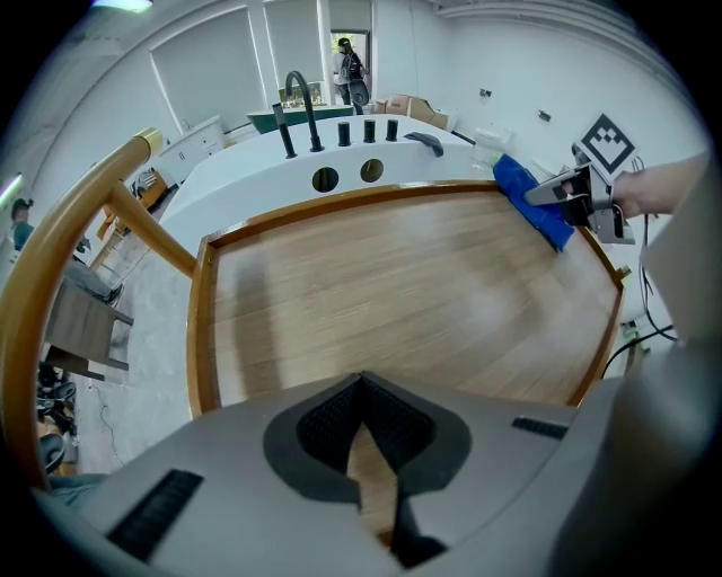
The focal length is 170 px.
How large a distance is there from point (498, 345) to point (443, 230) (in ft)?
0.395

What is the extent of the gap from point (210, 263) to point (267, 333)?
0.105 metres

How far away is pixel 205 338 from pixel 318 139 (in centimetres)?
68.3

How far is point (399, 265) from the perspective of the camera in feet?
0.471

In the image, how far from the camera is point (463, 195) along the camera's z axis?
0.192m

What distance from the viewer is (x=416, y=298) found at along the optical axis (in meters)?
0.132

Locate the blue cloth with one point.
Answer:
[530,203]

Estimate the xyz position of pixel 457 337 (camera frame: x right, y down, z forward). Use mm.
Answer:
(74, 36, 117)

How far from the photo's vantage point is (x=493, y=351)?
4.78 inches

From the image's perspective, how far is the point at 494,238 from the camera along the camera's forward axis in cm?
16.0

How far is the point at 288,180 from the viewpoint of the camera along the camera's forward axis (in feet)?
1.747

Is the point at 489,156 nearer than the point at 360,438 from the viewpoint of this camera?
No

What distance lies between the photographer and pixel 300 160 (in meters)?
0.490

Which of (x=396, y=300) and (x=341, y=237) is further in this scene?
(x=341, y=237)

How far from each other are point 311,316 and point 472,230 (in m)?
0.185

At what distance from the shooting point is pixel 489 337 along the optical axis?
12.1 centimetres

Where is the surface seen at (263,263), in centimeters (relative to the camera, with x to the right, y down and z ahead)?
(-8.9, -2.5, 14.4)

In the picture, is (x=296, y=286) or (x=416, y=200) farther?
(x=416, y=200)
